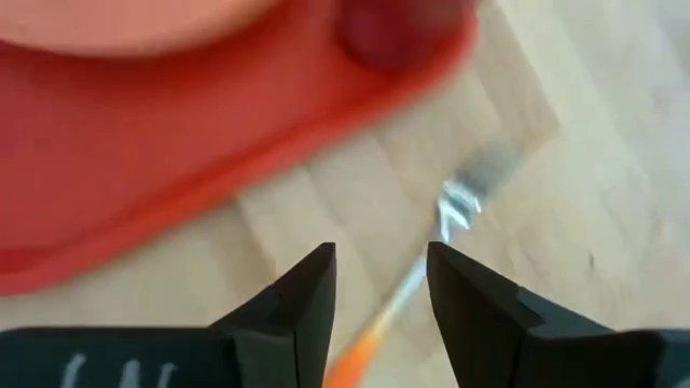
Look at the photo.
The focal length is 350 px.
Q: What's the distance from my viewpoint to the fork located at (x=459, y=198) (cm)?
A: Approximately 22.8 cm.
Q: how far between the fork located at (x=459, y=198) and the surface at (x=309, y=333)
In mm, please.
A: Roughly 182 mm in a straight line.
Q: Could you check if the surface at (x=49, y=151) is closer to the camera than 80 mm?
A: Nope.
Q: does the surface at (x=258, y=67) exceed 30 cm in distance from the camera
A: Nope.
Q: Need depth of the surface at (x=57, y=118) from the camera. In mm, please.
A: Its depth is about 183 mm.
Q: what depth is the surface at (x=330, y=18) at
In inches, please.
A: 8.8 in, roughly.
